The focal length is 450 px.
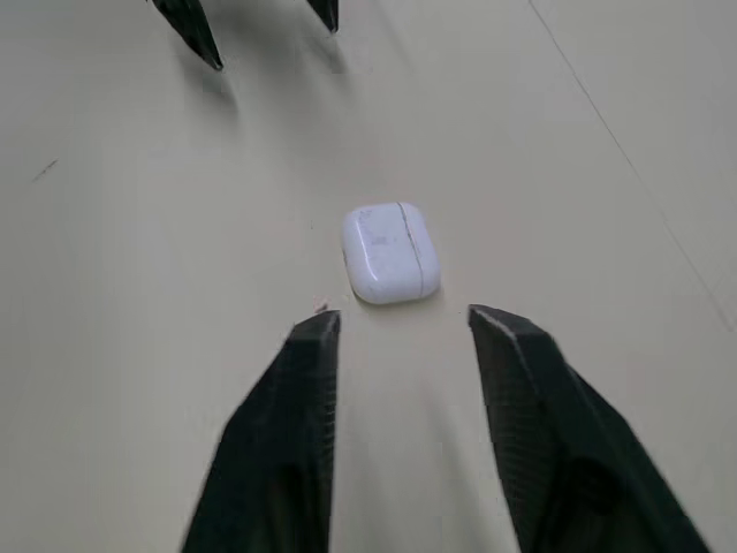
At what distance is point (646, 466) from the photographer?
0.060 m

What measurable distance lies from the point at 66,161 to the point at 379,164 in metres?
0.160

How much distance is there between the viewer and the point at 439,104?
28.8cm

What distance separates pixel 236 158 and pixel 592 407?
221 mm

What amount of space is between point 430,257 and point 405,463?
0.300ft

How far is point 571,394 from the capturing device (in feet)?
0.212

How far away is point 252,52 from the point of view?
0.280m

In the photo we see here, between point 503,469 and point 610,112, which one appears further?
point 610,112

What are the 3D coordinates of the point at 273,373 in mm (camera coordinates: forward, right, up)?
(72, -16, -15)

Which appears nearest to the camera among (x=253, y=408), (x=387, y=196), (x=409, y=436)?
(x=253, y=408)

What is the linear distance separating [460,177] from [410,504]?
176 mm

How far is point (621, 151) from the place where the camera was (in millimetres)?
299

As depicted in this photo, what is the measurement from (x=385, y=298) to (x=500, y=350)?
12.5 cm

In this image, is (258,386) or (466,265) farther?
(466,265)

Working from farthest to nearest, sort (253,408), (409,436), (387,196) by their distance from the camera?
1. (387,196)
2. (409,436)
3. (253,408)

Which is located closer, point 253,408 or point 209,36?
point 253,408

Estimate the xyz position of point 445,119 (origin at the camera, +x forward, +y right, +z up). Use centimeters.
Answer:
(28.3, 4.7, 10.0)

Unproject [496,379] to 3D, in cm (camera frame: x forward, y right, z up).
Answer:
(8.2, 2.3, -1.8)

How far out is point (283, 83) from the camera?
10.73 inches

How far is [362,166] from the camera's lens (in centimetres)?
25.3

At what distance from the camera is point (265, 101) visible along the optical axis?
263mm

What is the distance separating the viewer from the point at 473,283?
0.227 meters

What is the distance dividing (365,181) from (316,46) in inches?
4.40
